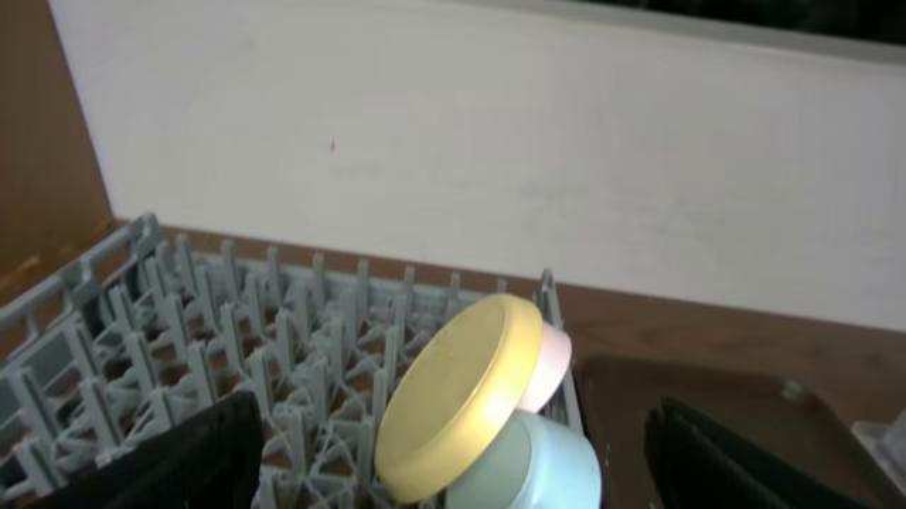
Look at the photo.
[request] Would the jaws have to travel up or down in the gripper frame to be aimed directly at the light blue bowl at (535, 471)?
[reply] down
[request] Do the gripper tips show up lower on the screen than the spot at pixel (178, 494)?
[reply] No.
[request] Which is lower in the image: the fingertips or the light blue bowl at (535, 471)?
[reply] The light blue bowl at (535, 471).
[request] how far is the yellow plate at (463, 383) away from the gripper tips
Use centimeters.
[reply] 22.9
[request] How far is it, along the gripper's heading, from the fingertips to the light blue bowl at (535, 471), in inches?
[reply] 5.2
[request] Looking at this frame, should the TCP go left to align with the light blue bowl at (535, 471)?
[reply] No.
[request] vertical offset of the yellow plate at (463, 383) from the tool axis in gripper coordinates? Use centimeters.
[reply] down by 14.7
